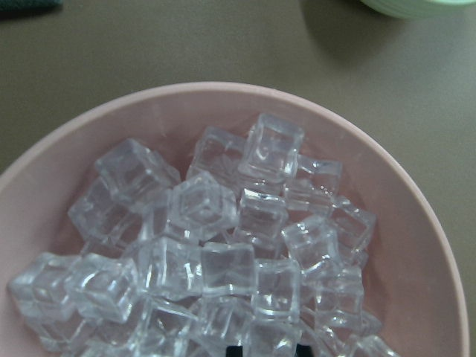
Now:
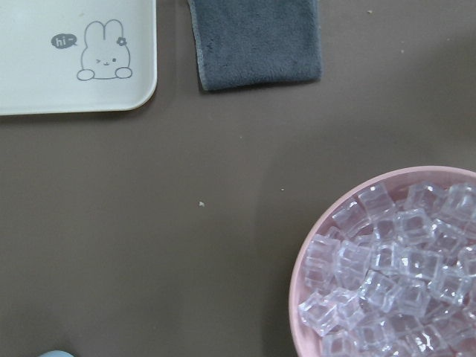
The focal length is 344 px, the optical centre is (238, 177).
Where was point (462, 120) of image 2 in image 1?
[278, 52]
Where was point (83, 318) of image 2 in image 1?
out of view
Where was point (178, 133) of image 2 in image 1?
out of view
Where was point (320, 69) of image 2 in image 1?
out of view
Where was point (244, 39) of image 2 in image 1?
out of view
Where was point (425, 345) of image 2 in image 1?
out of view
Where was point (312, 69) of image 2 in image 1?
out of view
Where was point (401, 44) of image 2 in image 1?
out of view
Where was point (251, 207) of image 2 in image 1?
out of view
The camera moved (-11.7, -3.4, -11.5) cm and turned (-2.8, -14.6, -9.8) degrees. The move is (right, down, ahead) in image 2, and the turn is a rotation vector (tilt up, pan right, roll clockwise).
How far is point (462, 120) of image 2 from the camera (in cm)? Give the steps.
Same point in image 1: (278, 52)
Lens distortion: small
Without the rotation = (278, 52) rotated by (2.8, 14.6, 9.8) degrees = (398, 40)
Disparity in y = 40 - 120 = -80 px
Pixels from centre = 40 - 177 = -137 px
Depth = (focal length * move down - pixels from centre * move ahead) / disparity = (344 * (-3.4) - (-137) * (-11.5)) / (-80) = (-1169.6 - 1575.5) / (-80) = -2745.1 / (-80) = 34.3 cm
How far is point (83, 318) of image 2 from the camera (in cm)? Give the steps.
Same point in image 1: out of view, so can't triangulate
Depth: about 36.2 cm
